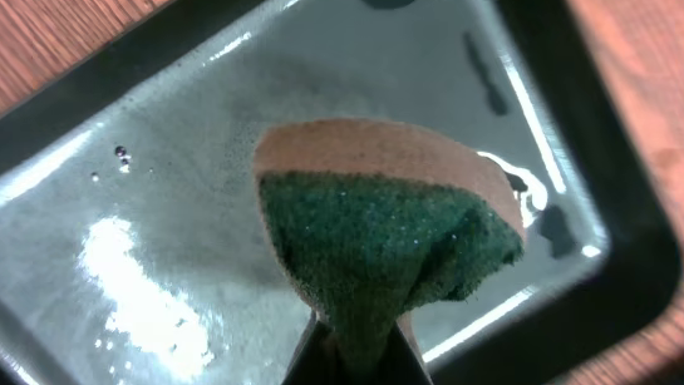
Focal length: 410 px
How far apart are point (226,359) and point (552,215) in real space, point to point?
Close to 160 mm.
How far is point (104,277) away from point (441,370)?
Somewhere around 154 mm.
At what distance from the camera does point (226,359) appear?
It's roughly 186 mm from the lens.
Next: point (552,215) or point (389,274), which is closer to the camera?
I'd say point (389,274).
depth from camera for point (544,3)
Somewhere near 136 mm.
